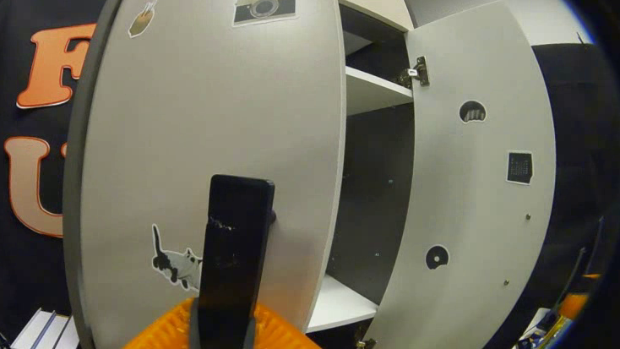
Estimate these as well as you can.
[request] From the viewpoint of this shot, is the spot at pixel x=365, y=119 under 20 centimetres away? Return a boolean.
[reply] False
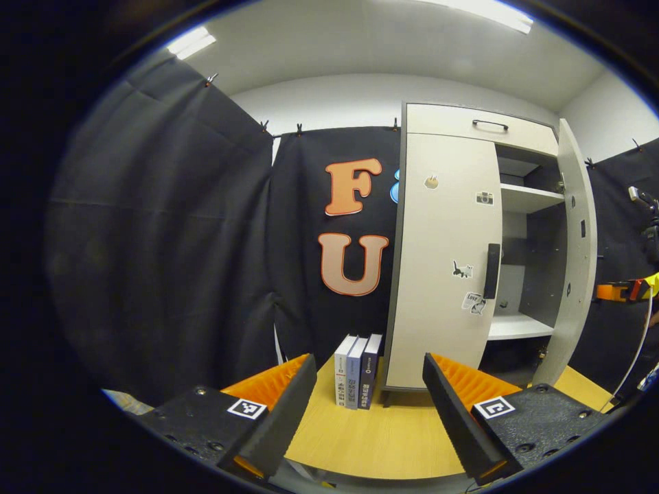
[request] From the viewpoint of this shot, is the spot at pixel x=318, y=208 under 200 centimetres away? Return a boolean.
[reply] True
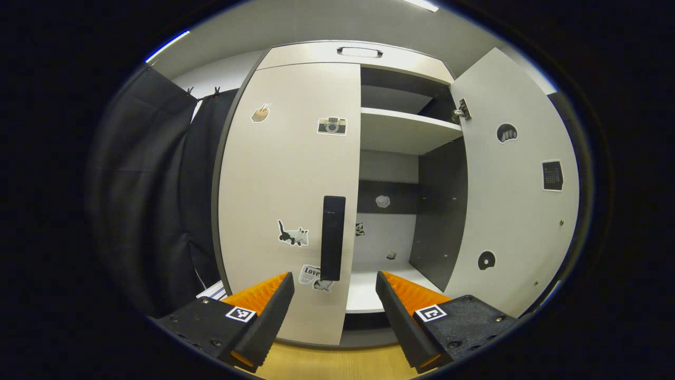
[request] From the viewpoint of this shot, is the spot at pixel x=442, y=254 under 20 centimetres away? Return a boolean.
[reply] False
